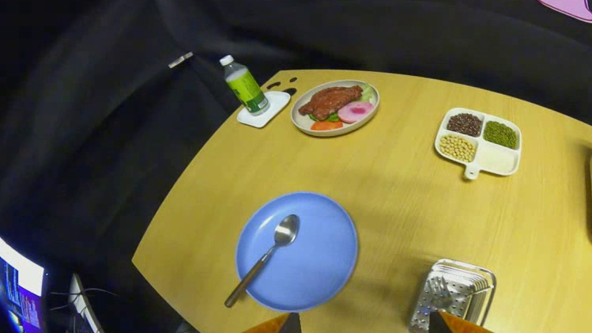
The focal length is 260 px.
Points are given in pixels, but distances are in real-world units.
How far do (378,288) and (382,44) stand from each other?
26.73 inches

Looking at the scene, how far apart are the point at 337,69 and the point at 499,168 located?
0.61 metres

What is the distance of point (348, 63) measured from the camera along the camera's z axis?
746mm

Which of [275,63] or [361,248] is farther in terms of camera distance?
[275,63]

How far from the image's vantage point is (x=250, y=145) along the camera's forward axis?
0.61m

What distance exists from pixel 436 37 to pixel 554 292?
2.197 ft

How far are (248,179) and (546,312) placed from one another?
1.927ft

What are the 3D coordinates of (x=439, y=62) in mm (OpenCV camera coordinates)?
(347, -344, 570)

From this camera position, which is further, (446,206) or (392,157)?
(392,157)

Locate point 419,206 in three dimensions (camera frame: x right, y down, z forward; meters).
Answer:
(0.185, 0.065, 0.355)

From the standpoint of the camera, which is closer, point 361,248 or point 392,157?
point 361,248

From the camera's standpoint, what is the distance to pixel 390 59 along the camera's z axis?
65.2 cm

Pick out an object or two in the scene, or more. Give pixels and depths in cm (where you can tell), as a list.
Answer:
- blue plate (317,256): 35.9 cm
- green bottle (245,85): 61.3 cm
- metal spoon (265,256): 37.8 cm
- wire cutlery holder (453,296)

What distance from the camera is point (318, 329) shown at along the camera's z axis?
11.24 inches

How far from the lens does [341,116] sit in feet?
1.78

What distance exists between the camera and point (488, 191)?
1.058ft

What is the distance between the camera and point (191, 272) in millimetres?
440

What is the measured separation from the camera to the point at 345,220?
373mm
